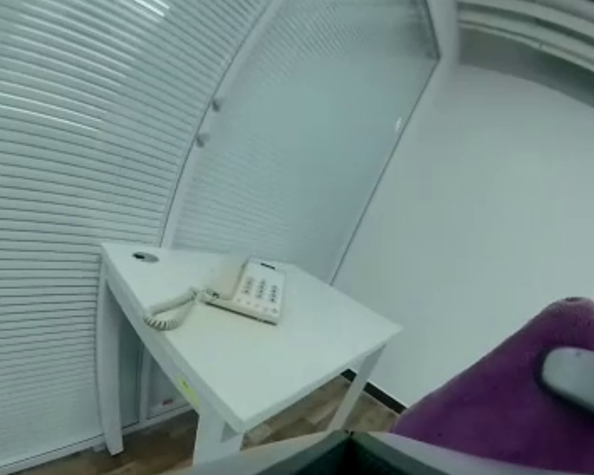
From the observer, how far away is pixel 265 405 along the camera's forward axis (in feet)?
0.958

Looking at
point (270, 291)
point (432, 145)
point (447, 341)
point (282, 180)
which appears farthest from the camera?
point (432, 145)

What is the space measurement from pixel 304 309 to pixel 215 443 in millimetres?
460

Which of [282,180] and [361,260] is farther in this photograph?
[361,260]

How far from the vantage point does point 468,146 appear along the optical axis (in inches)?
53.33

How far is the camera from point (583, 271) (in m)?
0.900

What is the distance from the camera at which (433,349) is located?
1.313m

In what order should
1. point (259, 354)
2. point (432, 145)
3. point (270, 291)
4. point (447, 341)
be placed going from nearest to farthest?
point (259, 354) < point (270, 291) < point (447, 341) < point (432, 145)

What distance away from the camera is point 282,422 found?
1216mm

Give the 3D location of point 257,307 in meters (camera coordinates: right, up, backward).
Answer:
(-0.085, -0.142, -0.517)

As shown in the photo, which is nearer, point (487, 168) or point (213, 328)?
point (213, 328)

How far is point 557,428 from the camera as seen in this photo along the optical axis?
49 mm

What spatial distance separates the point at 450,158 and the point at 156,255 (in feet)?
5.176

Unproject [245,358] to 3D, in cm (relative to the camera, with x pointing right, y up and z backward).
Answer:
(-9.0, -19.0, -38.4)

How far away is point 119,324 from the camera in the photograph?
758 mm

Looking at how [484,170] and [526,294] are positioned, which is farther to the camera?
[484,170]

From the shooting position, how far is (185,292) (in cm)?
49.6

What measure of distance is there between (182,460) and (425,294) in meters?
1.560

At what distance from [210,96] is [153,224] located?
0.396 meters

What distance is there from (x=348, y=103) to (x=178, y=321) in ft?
3.725

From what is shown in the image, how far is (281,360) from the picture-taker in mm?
414

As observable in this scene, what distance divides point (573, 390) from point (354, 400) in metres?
1.119

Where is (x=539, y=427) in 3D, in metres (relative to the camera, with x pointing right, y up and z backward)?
(0.100, -0.075, -0.055)
